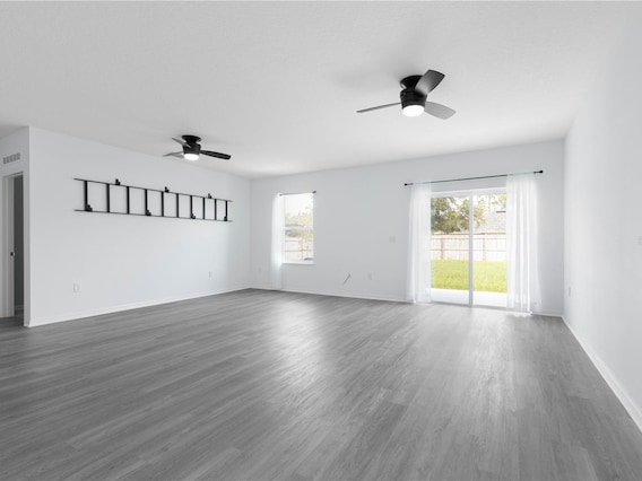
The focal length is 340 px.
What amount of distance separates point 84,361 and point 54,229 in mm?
2548

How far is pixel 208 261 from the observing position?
716 cm

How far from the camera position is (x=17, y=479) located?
156cm

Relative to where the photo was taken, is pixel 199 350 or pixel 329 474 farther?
pixel 199 350

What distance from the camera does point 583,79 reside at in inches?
127

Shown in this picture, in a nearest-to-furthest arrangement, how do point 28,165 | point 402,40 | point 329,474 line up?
point 329,474, point 402,40, point 28,165

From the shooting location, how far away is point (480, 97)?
3.64 meters

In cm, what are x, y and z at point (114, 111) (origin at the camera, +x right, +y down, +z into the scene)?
(-240, -151, 397)

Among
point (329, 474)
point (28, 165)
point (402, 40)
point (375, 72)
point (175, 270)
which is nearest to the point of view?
point (329, 474)

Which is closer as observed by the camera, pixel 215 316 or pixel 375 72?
pixel 375 72

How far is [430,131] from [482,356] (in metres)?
2.97

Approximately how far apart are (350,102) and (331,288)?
4300 mm

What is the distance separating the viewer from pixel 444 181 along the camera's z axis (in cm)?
604

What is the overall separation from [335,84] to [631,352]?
10.1ft

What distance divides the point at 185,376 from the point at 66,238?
3.44m

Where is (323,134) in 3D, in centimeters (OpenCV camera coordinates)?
(4, -149, 486)

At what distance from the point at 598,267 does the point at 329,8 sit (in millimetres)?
3049

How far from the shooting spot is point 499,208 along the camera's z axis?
5.74 metres

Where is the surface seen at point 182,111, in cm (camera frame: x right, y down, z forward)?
(-161, -151, 398)

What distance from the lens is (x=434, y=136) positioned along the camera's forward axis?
4956mm

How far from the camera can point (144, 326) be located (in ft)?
14.5

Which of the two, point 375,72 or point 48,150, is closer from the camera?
point 375,72

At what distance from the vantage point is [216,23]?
7.78ft
